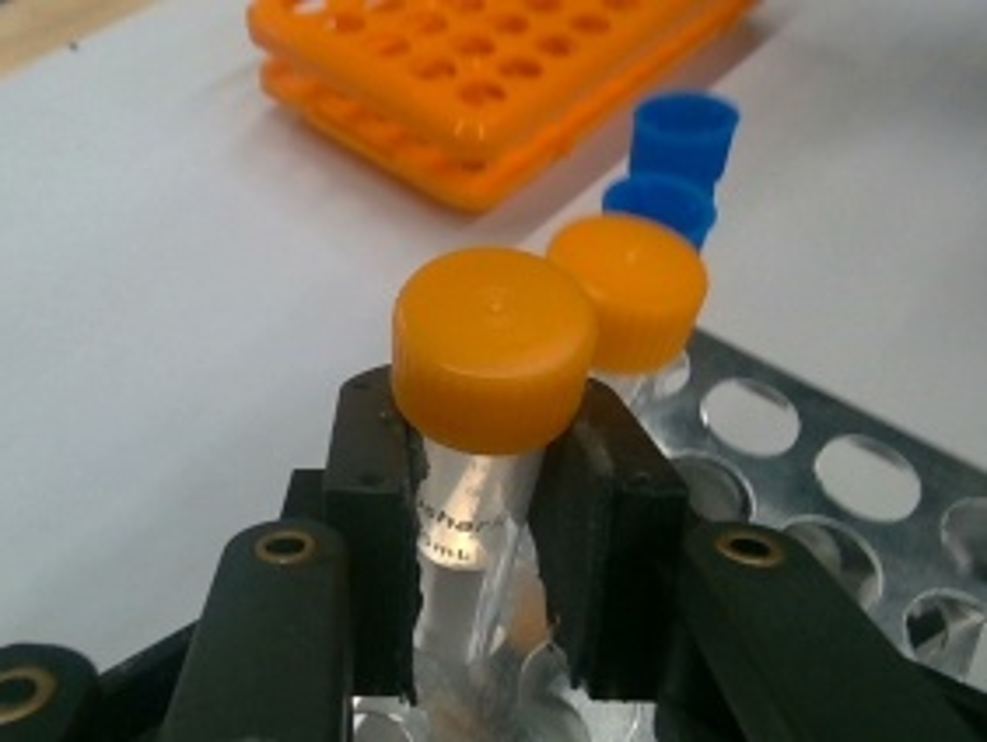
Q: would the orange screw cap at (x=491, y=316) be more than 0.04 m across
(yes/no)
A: No
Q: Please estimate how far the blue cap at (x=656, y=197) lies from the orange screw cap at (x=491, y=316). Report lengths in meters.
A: 0.033 m
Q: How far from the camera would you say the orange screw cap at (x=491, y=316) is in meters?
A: 0.075 m
